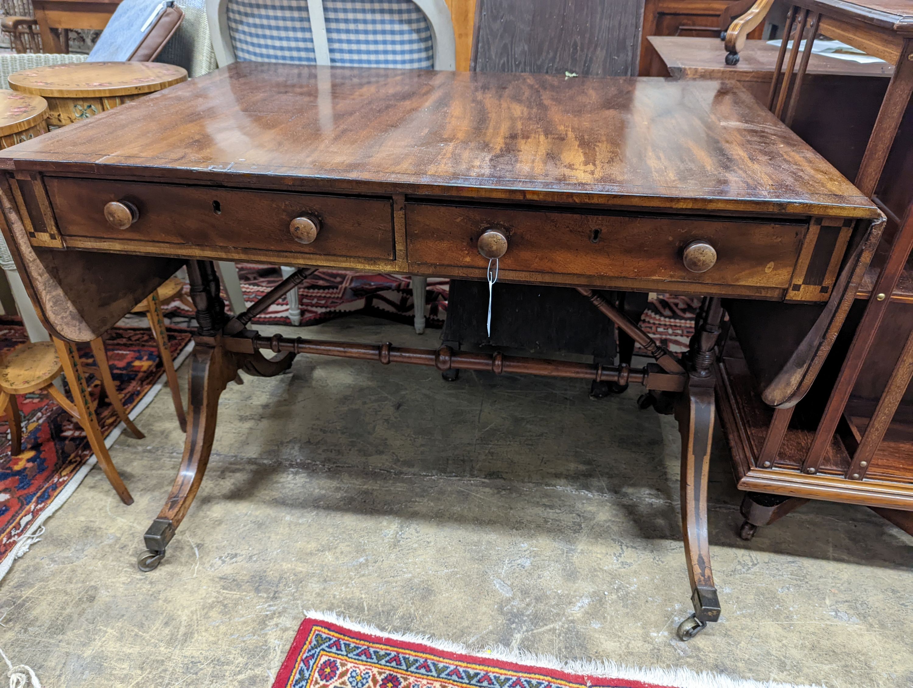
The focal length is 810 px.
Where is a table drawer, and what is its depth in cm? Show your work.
Position in the image: (606, 244)
Opposite edges: (406, 230), (798, 255)
Apparent size = sqrt((798 - 406)^2 + (255 - 230)^2) = 393 px
True size ≈ 44.3 cm
Depth = focal length * true size / apparent size = 810 * 44.3 / 393 = 91.3 cm
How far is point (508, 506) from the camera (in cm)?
128.5
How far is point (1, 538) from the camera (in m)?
1.194
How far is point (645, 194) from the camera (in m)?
0.857
